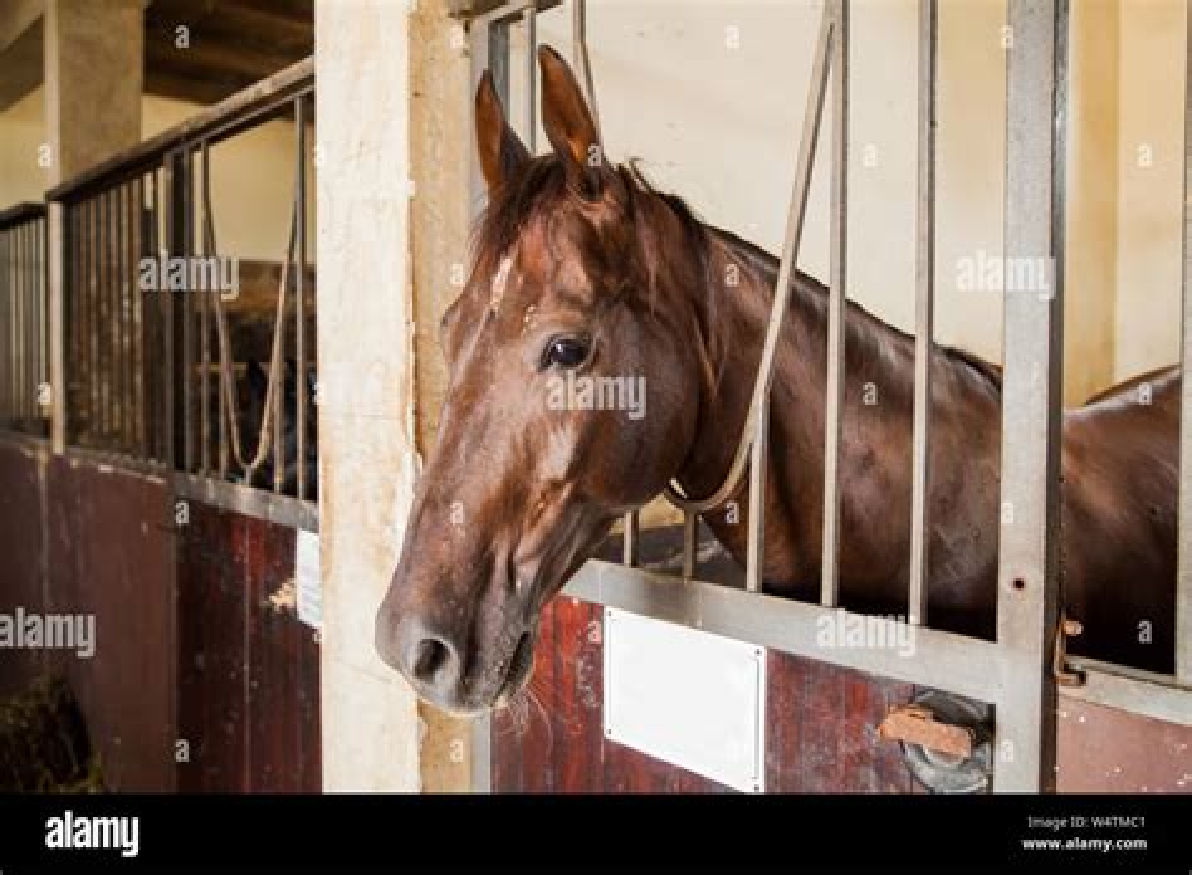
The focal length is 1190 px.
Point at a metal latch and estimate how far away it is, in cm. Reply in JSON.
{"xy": [944, 740], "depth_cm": 134.2}
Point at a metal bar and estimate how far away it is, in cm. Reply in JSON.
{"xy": [800, 627], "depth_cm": 150.2}
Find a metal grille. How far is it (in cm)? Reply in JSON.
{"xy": [187, 308], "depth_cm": 310.5}
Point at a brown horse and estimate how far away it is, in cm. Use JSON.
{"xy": [695, 373], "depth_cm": 155.2}
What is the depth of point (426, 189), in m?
1.98
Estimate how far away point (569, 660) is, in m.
1.91
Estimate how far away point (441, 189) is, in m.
1.99
